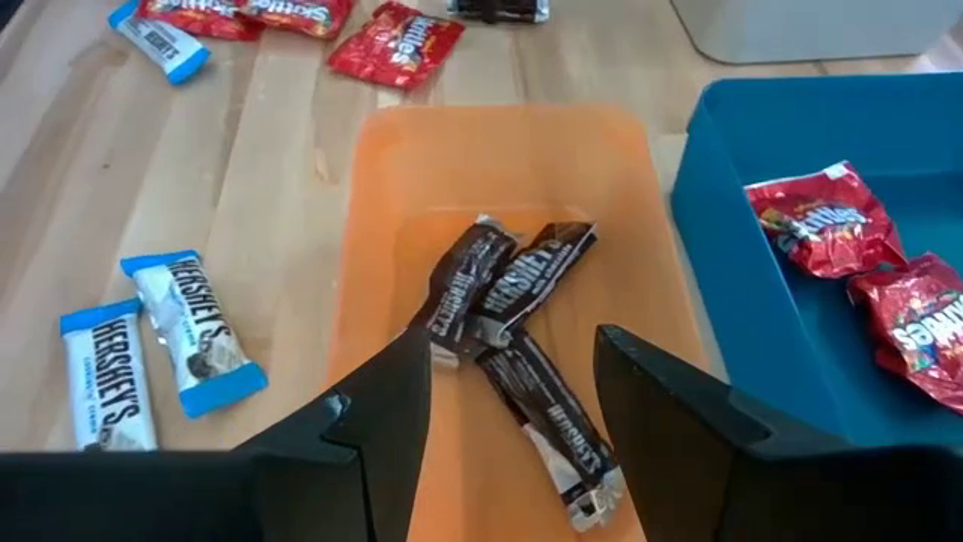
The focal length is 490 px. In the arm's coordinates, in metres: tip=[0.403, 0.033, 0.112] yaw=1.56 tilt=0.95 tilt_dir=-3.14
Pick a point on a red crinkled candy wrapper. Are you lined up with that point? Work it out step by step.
Red crinkled candy wrapper: at (823, 219)
Going straight down, the gripper lands at: (512, 467)
Gap right in the picture ≈ 0.164 m
Gap up in the picture ≈ 0.116 m
Picture right, in the arm's axes = (cos(yaw), sin(yaw)) = (cos(1.56), sin(1.56)) = (0.011, 1.000)
Picture up, in the arm's axes = (-sin(yaw), cos(yaw)) = (-1.000, 0.011)
Move = gap right × picture right + gap up × picture up = 0.164 × (0.011, 1.000) + 0.116 × (-1.000, 0.011) = (-0.114, 0.165) m
New position = tip + move = (0.403, 0.033) + (-0.114, 0.165) = (0.289, 0.198) m
Distance to move = √((-0.114)² + 0.165²) = 0.201 m
Lined up (within 0.02 m)? 0.201 ≥ 0.02, so no
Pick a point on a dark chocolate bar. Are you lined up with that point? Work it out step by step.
Dark chocolate bar: at (527, 283)
Going straight down, the gripper lands at: (512, 467)
Gap right in the picture ≈ 0.009 m
Gap up in the picture ≈ 0.079 m
Picture right, in the arm's axes = (cos(yaw), sin(yaw)) = (cos(1.56), sin(1.56)) = (0.011, 1.000)
Picture up, in the arm's axes = (-sin(yaw), cos(yaw)) = (-1.000, 0.011)
Move = gap right × picture right + gap up × picture up = 0.009 × (0.011, 1.000) + 0.079 × (-1.000, 0.011) = (-0.079, 0.010) m
New position = tip + move = (0.403, 0.033) + (-0.079, 0.010) = (0.324, 0.043) m
Distance to move = √((-0.079)² + 0.010²) = 0.080 m
Lined up (within 0.02 m)? 0.080 ≥ 0.02, so no
